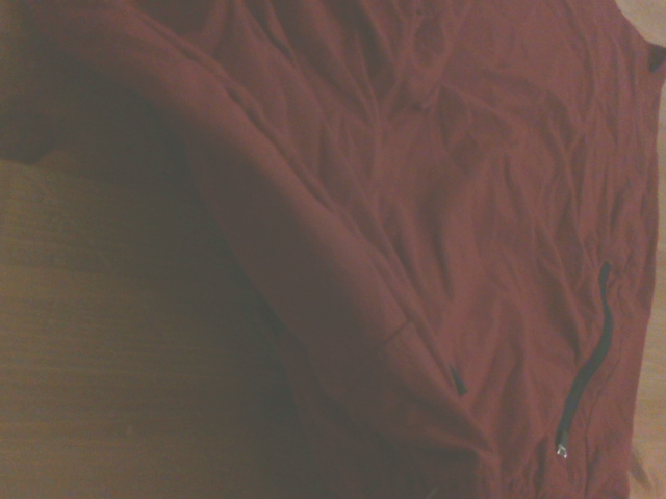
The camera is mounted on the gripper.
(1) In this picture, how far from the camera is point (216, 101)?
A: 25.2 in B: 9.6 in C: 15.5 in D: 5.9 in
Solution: B: 9.6 in
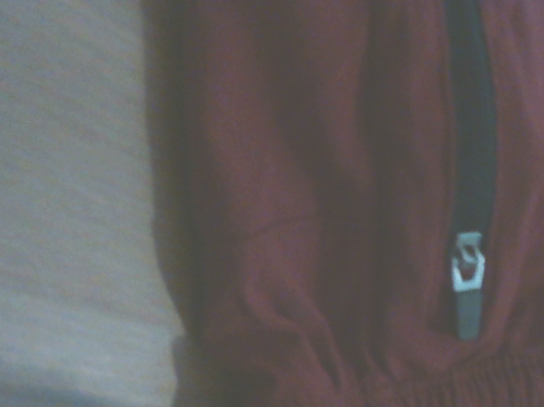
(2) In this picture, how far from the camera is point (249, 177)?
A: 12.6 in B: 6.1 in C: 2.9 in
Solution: B: 6.1 in
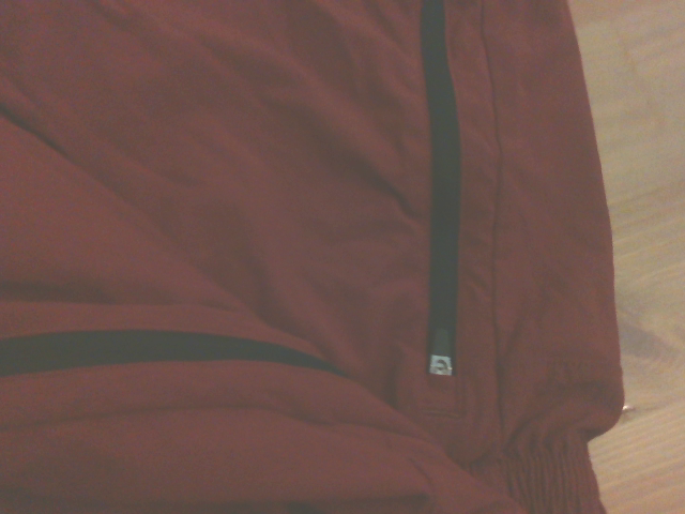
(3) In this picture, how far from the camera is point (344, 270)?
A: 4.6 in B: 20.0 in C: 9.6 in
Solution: C: 9.6 in
